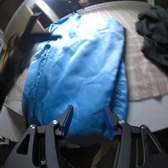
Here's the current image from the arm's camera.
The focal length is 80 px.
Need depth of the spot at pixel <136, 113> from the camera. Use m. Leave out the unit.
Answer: 0.125
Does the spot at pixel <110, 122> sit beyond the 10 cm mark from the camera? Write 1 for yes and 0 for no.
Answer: 0
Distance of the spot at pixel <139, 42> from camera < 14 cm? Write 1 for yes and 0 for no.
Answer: 0
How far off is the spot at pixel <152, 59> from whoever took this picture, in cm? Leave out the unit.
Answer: 14.2
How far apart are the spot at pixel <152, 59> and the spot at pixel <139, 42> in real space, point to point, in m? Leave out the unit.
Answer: 0.076
